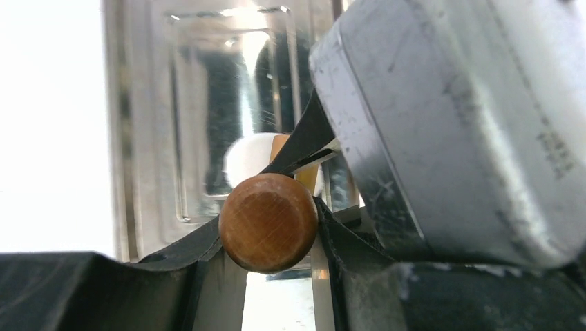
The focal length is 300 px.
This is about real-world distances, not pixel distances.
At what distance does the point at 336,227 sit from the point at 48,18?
1.281 feet

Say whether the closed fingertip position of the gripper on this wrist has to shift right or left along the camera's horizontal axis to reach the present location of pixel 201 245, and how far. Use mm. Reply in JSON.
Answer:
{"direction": "left", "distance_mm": 22}

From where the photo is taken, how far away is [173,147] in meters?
0.312

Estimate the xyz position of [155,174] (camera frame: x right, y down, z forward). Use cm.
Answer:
(-14.1, 0.6, 31.0)

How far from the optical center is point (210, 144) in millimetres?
313

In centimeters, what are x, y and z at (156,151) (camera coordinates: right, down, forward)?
(-14.1, -1.9, 31.1)

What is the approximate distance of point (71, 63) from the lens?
31.3 centimetres

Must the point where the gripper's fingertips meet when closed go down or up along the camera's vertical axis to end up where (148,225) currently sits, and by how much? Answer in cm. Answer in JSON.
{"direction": "down", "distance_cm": 4.2}

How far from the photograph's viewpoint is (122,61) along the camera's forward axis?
0.314 metres

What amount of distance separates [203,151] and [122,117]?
0.304ft

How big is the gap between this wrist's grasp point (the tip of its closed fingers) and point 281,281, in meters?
0.181

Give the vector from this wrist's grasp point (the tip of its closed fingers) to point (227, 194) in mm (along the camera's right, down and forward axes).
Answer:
(-62, 10, 162)

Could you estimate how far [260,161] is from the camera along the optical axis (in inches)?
12.29

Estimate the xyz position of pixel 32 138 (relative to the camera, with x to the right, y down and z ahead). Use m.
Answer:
(-0.271, -0.032, 0.309)

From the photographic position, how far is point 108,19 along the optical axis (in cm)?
31.5

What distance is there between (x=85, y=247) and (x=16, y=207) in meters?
0.083

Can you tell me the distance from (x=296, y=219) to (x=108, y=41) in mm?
336

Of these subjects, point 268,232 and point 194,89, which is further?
point 194,89

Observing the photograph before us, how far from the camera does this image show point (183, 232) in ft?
1.016

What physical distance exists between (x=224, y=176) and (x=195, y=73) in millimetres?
114

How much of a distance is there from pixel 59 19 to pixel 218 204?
26.1 cm

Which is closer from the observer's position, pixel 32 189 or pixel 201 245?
pixel 201 245

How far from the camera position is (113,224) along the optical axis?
308mm

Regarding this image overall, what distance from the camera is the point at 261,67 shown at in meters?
0.317

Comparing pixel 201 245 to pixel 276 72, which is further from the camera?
pixel 276 72
